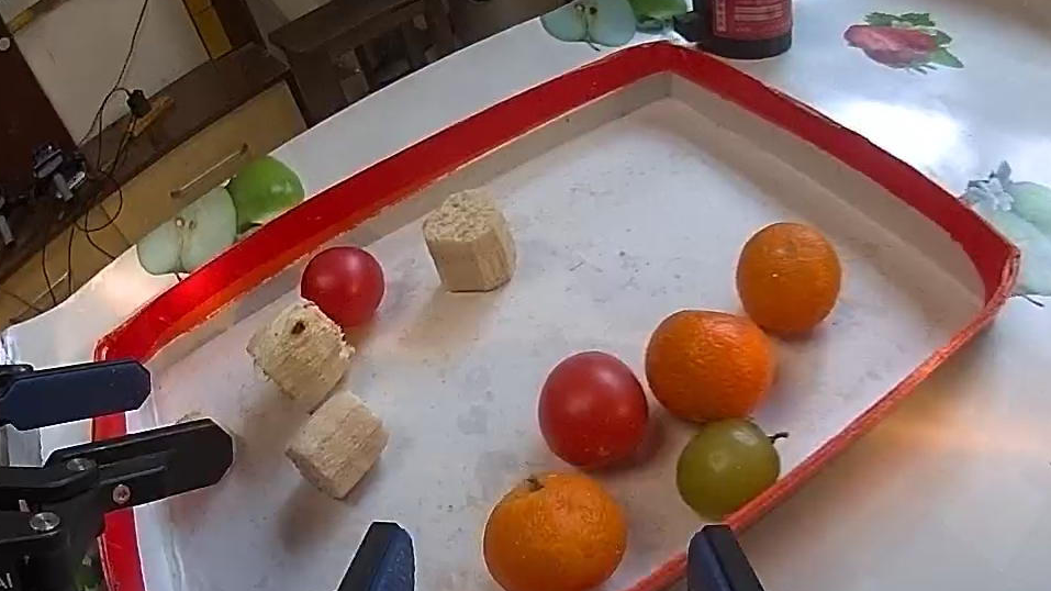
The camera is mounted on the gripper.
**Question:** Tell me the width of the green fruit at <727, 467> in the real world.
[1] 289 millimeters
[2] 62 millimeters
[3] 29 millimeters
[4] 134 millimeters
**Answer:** 3

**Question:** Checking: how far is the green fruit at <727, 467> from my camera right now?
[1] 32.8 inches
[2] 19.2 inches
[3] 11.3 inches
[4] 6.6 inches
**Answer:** 4

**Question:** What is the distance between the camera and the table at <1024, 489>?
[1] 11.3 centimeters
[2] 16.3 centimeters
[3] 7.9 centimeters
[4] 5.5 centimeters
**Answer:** 2

